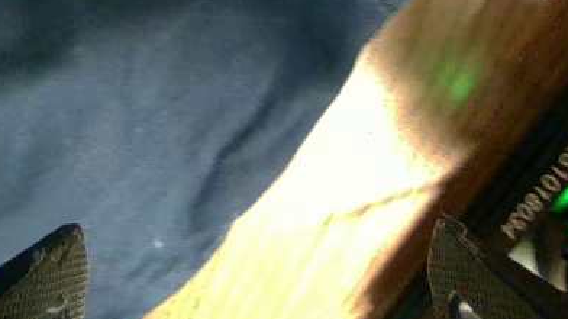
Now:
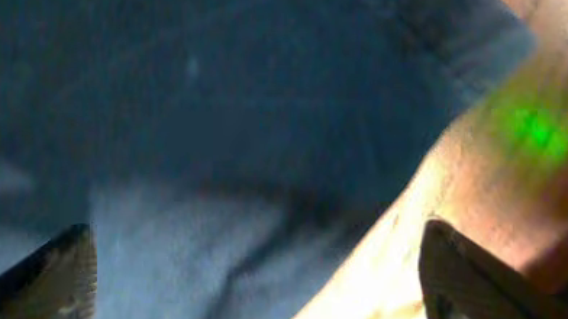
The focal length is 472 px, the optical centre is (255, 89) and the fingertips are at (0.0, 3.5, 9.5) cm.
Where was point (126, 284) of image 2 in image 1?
[142, 163]
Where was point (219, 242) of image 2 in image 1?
[212, 127]
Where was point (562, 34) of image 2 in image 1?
out of view
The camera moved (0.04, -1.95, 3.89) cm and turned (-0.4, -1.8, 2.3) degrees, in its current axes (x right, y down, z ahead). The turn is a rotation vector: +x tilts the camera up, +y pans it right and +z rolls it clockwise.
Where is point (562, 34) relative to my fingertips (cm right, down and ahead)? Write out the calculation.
Same point in image 1: out of view, so can't triangulate
Depth ≈ 9.5 cm
Right of the camera = (x - centre x) * depth / focal length = (562 - 255) * 9.5 / 472 = 6.2 cm
Down from the camera = (y - centre y) * depth / focal length = (34 - 89) * 9.5 / 472 = -1.1 cm
Offset = (right, down, depth) - fingertips = (6.2, -1.1, 9.5) - (0.0, 3.5, 9.5) = (6.2, -4.6, 0.0) cm
Between the fingers? no
